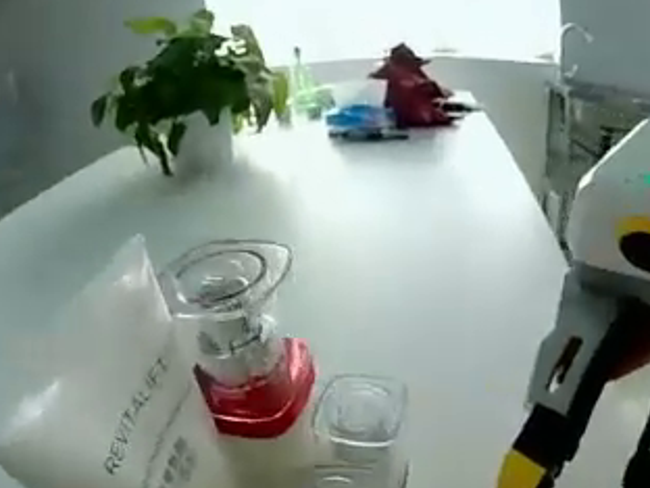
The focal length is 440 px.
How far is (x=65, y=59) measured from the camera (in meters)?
2.308

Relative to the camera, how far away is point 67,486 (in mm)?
60

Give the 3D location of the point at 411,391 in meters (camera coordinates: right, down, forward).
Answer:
(0.061, 0.101, 0.292)

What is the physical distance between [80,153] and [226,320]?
3.020 m

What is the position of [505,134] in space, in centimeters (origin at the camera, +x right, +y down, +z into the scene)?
(91.6, -59.5, 210.6)

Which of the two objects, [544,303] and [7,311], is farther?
[7,311]

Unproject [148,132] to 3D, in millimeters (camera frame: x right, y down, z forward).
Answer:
(-328, -225, 782)

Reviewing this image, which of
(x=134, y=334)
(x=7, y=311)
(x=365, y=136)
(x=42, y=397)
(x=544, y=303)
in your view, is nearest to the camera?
(x=42, y=397)

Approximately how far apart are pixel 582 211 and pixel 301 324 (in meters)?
0.273

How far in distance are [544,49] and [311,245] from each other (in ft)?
6.900

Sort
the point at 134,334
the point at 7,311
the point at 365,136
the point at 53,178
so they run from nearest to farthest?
the point at 134,334 → the point at 7,311 → the point at 365,136 → the point at 53,178

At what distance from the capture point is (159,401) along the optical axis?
9.1 cm

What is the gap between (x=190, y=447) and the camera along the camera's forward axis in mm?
98

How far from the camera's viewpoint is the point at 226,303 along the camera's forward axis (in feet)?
0.366

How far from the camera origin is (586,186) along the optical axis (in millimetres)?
136

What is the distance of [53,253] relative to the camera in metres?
0.626

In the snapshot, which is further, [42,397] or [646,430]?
[646,430]

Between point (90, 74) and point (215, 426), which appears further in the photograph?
point (90, 74)

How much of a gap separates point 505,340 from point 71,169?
119.77 inches

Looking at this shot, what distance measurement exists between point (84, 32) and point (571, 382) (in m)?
2.953

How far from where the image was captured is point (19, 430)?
0.054 meters

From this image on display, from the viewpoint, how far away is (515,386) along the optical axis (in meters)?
0.282

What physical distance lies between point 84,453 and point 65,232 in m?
0.768
